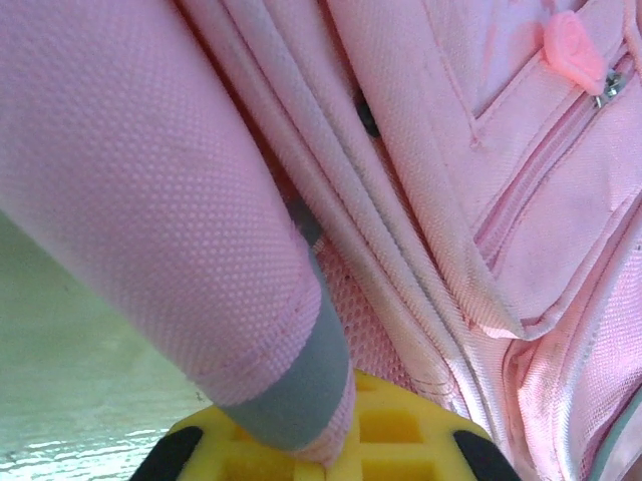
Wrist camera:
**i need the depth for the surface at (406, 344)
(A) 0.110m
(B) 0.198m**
A

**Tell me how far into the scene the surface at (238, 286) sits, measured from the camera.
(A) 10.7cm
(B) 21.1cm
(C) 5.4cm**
C

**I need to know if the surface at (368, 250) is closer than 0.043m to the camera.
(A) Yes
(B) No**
B

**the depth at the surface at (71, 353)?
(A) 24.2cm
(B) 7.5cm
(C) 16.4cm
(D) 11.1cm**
D

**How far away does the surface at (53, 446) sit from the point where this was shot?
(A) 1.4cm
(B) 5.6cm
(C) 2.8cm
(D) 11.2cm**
D

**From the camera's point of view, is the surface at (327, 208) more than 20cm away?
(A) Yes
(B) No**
B

